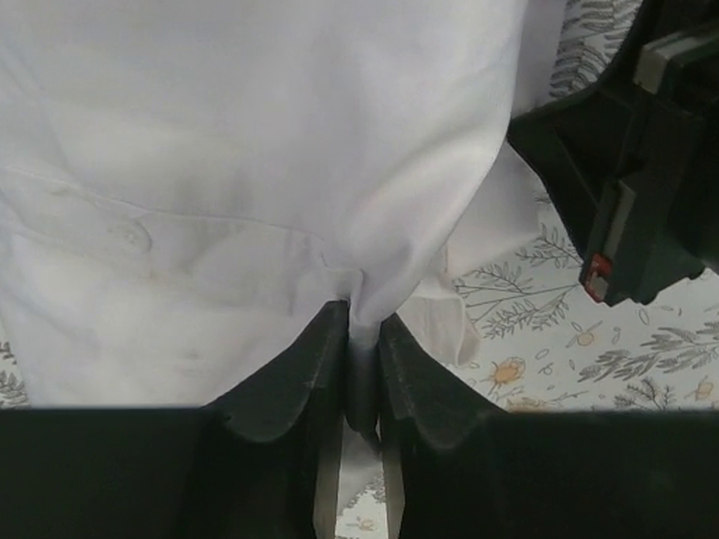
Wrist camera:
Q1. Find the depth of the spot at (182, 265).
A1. ~0.237 metres

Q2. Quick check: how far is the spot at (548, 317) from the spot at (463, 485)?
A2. ~0.272 metres

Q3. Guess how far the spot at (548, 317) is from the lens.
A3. ~0.300 metres

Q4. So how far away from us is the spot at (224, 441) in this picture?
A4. ~0.041 metres

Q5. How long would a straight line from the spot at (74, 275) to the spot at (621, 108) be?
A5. ~0.229 metres

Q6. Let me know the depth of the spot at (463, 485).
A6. ~0.045 metres

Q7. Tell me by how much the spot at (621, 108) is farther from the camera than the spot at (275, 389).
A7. ~0.079 metres

